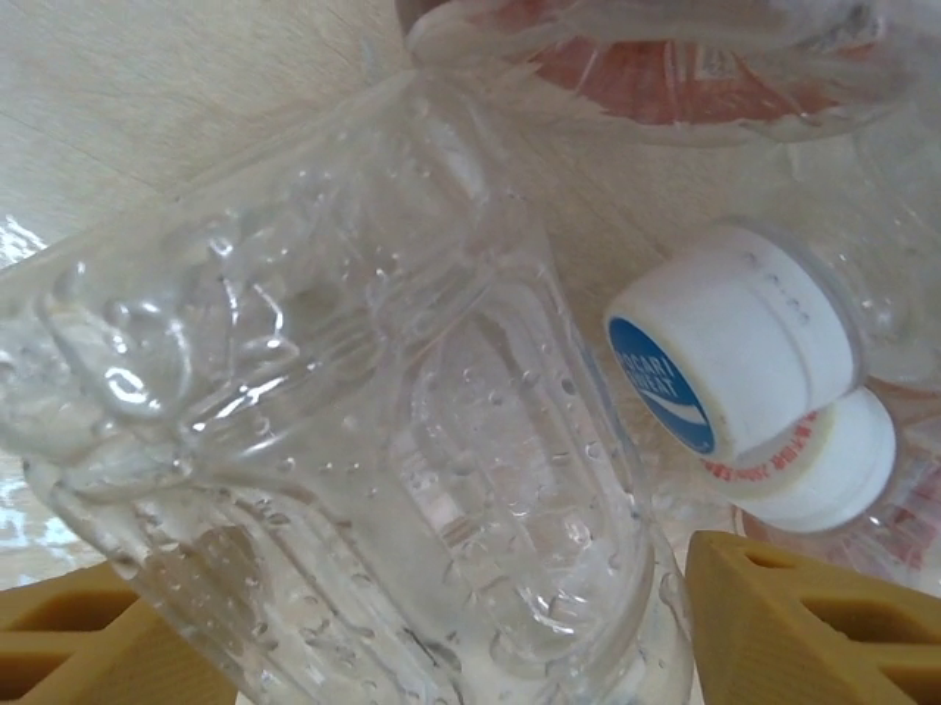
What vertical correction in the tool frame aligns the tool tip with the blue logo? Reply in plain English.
Moving 2.9 cm up aligns it.

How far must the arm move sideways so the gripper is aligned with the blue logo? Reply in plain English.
Should be 2.8 cm to the right.

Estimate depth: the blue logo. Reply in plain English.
I'd estimate 8.5 cm.

